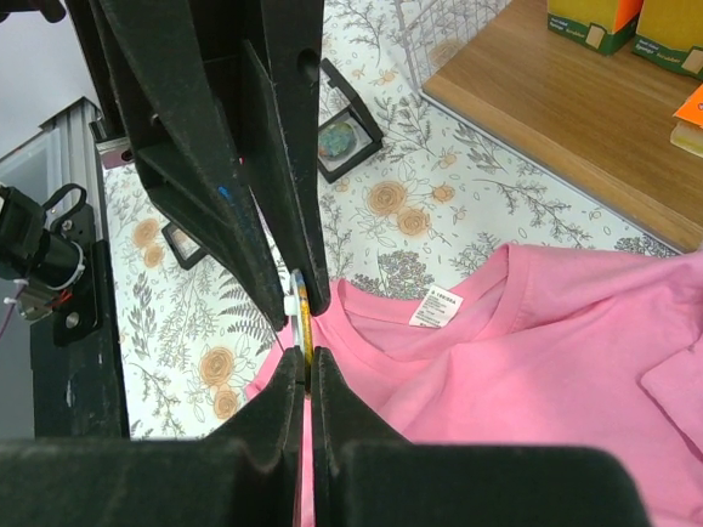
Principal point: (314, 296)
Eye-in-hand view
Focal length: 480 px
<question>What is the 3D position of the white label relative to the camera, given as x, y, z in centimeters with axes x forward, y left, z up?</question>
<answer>(40.6, -10.7, -0.8)</answer>
